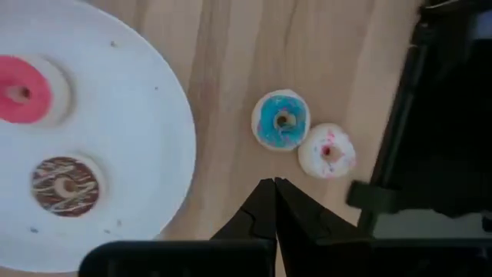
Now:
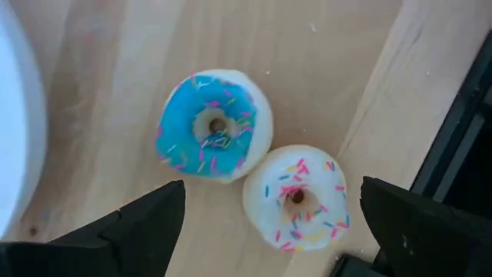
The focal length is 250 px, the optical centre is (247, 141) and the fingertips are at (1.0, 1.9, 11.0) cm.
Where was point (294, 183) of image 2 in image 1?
[328, 143]
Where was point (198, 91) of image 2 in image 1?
[276, 104]
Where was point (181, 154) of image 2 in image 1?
[273, 137]
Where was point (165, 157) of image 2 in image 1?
[264, 140]
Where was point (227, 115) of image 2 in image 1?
[289, 113]
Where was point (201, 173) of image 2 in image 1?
[282, 146]
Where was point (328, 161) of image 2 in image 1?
[340, 129]
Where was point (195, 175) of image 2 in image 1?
[279, 147]
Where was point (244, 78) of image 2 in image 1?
[293, 92]
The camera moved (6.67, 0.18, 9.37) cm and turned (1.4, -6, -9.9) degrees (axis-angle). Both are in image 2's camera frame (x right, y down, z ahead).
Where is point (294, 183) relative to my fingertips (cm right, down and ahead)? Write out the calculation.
Match in image 1: (328, 143)
Lens distortion: small
Without the rotation = (328, 143) rotated by (-1.4, 6, 9.9) degrees = (356, 166)
Shift in x = 356 − 294 = 62 px
Pixels from centre = 356 − 247 = 109 px
Depth = (focal length × move right − pixels from centre × move ahead) / shift = (250 × 6.67 − 109 × 9.37) / 62 = (1667.5 − 1021.33) / 62 = 646.17 / 62 = 10.4 cm
Right of the camera = (x − centre x) × depth / focal length = (294 − 247) × 10.4 / 250 = 2.0 cm
Down from the camera = (y − centre y) × depth / focal length = (183 − 141) × 10.4 / 250 = 1.7 cm
From the fingertips = (right, down, depth) − fingertips = (2.0, 1.7, 10.4) − (1.0, 1.9, 11.0) = (1.0, -0.2, -0.6) cm
Between the fingers? yes
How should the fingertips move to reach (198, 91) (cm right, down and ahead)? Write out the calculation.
Match in image 1: (276, 104)
Lens distortion: small
Without the rotation = (276, 104) rotated by (-1.4, 6, 9.9) degrees = (308, 117)
Shift in x = 308 − 198 = 110 px
Pixels from centre = 308 − 247 = 61 px
Depth = (focal length × move right − pixels from centre × move ahead) / shift = (250 × 6.67 − 61 × 9.37) / 110 = (1667.5 − 571.57) / 110 = 1095.93 / 110 = 10.0 cm
Right of the camera = (x − centre x) × depth / focal length = (198 − 247) × 10.0 / 250 = -2.0 cm
Down from the camera = (y − centre y) × depth / focal length = (91 − 141) × 10.0 / 250 = -2.0 cm
From the fingertips = (right, down, depth) − fingertips = (-2.0, -2.0, 10.0) − (1.0, 1.9, 11.0) = (-3.0, -3.9, -1.0) cm
Between the fingers? no
